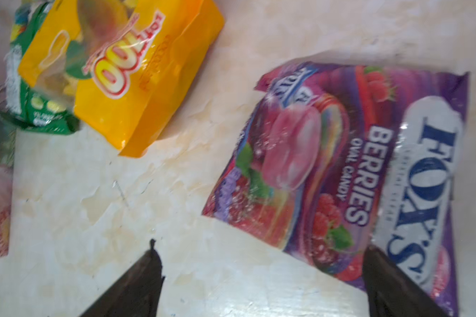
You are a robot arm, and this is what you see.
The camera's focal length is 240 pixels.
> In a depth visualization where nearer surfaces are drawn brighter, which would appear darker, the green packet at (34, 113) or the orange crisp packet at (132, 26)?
the green packet
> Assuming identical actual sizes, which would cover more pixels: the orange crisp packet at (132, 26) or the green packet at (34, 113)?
the orange crisp packet
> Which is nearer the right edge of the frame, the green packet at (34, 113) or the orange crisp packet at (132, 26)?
the orange crisp packet
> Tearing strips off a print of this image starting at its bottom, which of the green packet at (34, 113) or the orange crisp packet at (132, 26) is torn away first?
the green packet
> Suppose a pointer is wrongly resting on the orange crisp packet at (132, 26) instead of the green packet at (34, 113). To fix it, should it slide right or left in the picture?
left
